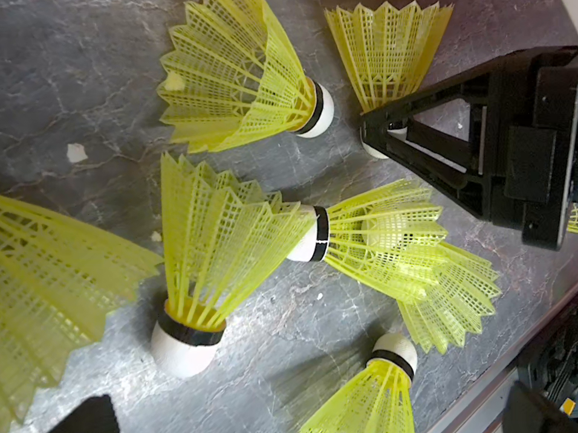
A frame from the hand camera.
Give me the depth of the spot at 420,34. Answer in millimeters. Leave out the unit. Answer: 198
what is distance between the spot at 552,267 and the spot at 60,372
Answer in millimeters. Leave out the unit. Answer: 431
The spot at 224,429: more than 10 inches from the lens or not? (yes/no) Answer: no
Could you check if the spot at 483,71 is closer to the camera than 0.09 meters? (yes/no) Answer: no
